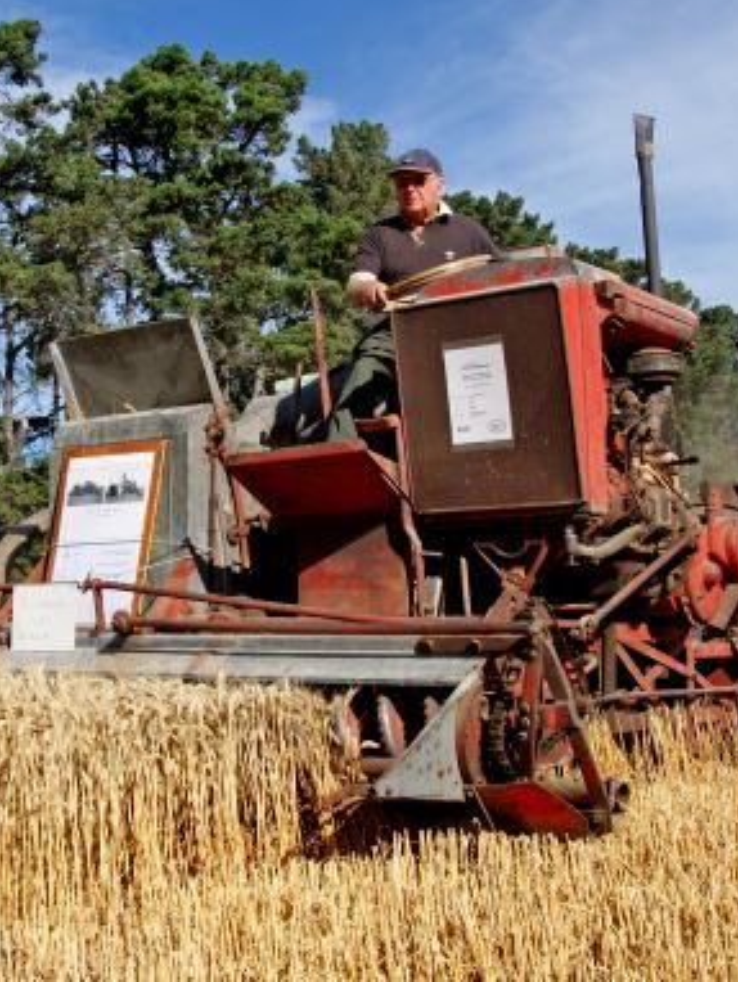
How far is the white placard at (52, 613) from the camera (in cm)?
614.8
